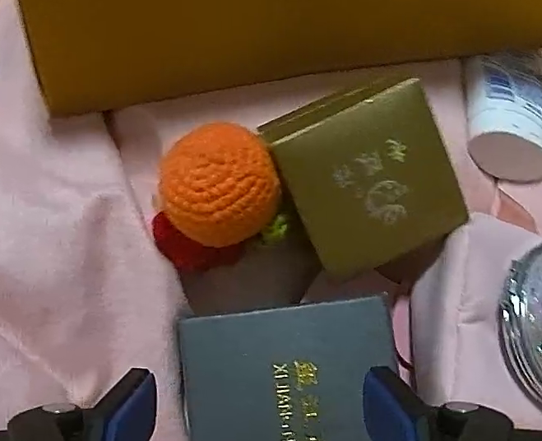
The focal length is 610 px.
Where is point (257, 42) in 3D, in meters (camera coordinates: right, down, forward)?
(-0.006, -0.075, 0.250)

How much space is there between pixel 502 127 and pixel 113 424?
0.22m

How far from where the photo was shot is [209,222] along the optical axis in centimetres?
20.2

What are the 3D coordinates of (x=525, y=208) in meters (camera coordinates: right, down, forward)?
(0.117, -0.006, 0.266)

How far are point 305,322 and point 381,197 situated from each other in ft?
0.17

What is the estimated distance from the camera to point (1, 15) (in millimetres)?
296

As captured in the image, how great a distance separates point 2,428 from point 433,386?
143 mm

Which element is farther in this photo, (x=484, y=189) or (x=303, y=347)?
(x=484, y=189)

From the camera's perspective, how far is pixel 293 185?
0.21 m

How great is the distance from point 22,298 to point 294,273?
0.343 feet

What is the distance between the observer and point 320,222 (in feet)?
0.70

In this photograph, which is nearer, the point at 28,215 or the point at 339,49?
the point at 28,215

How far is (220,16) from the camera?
0.764ft

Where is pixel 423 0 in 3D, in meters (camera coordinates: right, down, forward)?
(0.067, -0.097, 0.253)

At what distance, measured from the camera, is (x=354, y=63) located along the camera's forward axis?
0.906 ft

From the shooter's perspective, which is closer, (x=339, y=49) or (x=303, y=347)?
(x=303, y=347)

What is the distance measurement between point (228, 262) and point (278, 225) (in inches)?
0.96

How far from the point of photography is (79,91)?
0.24 meters

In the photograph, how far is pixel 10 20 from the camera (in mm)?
295

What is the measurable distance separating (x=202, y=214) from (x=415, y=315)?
90 millimetres

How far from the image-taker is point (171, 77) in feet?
0.83
